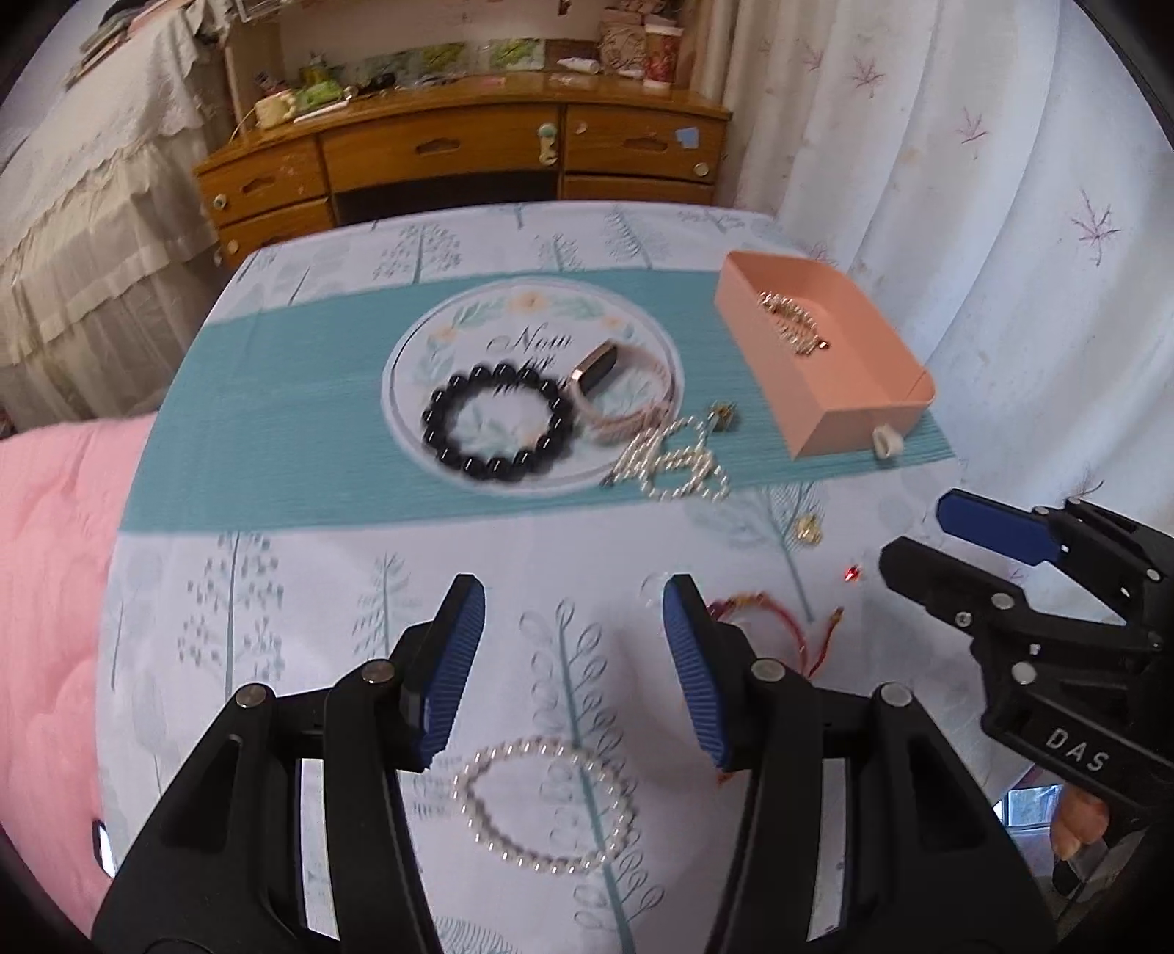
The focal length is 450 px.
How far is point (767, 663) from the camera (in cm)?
7.5
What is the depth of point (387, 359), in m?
0.298
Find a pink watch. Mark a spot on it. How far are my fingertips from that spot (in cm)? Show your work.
Where the fingertips would meet: pixel (575, 580), depth ≈ 13.1 cm
Pink watch: pixel (601, 362), depth ≈ 27.8 cm
Forward = object depth − fingertip depth = 27.8 − 13.1 = 14.7 cm
Right of the fingertips ≈ 1.6 cm
Down from the fingertips ≈ -9.7 cm
Distance = √(forward² + right² + down²) = √(14.7² + 1.6² + (-9.7)²) = 17.7 cm
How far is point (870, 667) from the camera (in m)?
0.191
